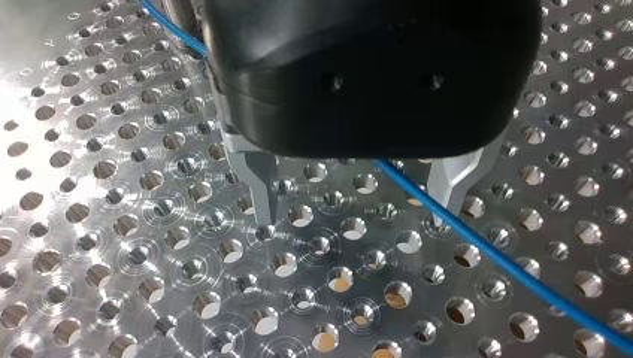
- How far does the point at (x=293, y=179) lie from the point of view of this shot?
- Approx. 17.7 cm.
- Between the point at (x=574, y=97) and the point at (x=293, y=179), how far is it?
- Approx. 12.6 cm.
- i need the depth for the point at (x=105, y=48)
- Approx. 21.7 cm.
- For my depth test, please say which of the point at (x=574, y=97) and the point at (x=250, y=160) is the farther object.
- The point at (x=574, y=97).
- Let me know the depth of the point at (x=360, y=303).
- Approx. 15.1 cm.
